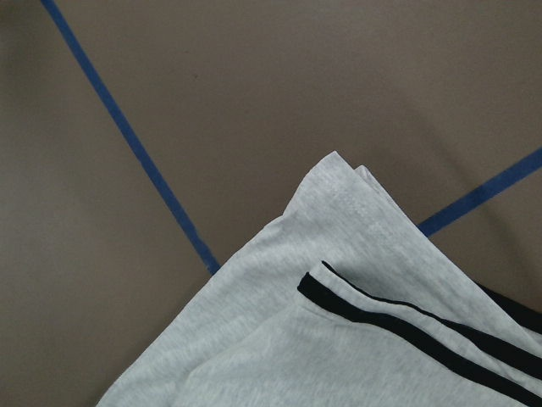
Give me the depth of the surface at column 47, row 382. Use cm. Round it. 35 centimeters or so.
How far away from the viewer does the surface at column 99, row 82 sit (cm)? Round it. The depth is 33 centimeters.
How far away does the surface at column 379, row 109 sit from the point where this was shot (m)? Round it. Depth: 0.25 meters.
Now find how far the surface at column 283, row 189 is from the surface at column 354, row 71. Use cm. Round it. Approximately 9 centimeters.
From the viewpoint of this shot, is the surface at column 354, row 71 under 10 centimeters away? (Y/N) N
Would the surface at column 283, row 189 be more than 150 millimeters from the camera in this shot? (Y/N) Y
